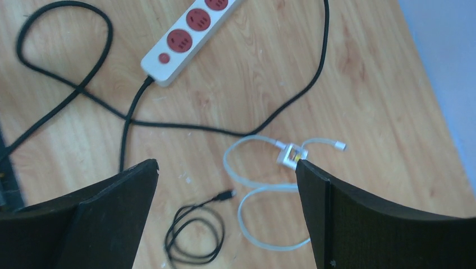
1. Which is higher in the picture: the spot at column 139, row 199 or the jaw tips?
The jaw tips.
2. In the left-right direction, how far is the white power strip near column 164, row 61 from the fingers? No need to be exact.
Left 10 cm.
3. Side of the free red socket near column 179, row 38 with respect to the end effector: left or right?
Left.
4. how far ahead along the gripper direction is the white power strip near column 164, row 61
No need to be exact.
22 cm.
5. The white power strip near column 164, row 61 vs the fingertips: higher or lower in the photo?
Higher.
